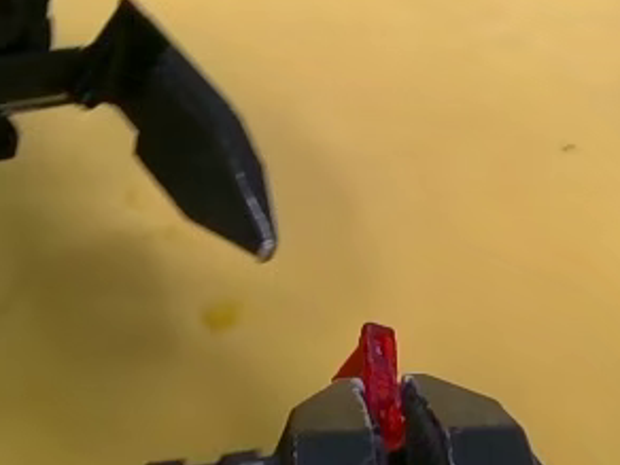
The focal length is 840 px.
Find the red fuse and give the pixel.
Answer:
[374,381]

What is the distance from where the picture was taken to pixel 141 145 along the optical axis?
20.7 cm

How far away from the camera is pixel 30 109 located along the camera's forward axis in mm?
209

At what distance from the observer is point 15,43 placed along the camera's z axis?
196mm

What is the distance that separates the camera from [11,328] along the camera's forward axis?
7.88 inches

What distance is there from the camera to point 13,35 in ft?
0.64

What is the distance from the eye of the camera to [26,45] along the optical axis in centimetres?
19.8

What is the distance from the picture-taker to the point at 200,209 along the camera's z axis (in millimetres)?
190

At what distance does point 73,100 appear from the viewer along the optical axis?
0.695 ft
